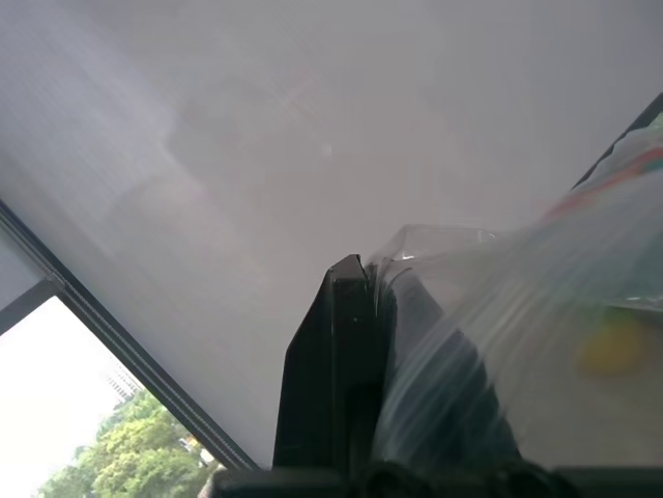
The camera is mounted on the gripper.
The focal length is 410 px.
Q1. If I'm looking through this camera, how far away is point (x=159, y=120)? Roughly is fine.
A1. 0.57 m

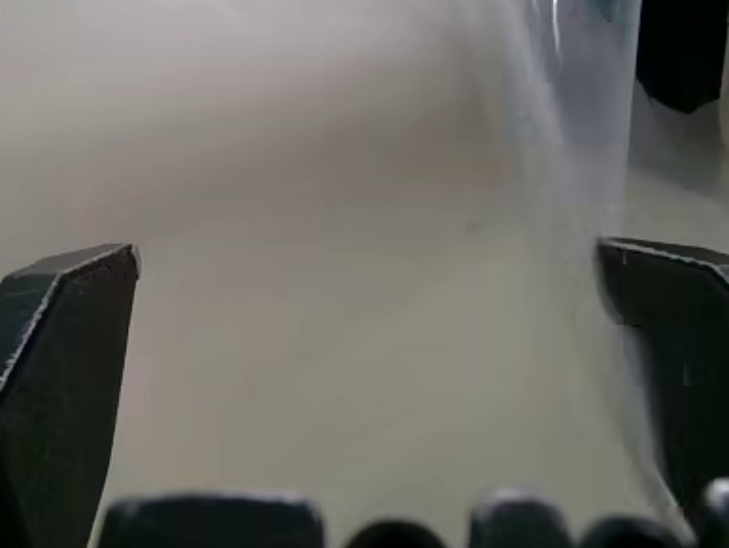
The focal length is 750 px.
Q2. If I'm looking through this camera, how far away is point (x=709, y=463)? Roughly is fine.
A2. 0.08 m

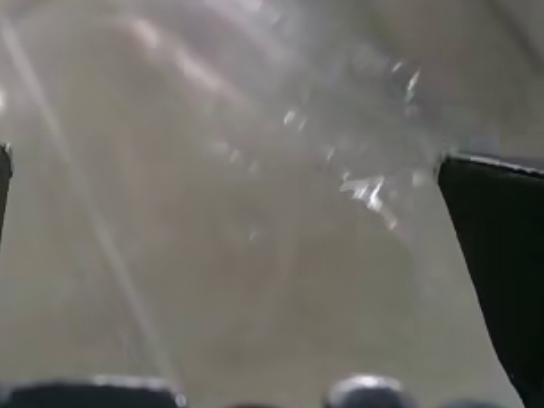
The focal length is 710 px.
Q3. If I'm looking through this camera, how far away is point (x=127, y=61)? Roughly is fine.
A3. 0.20 m

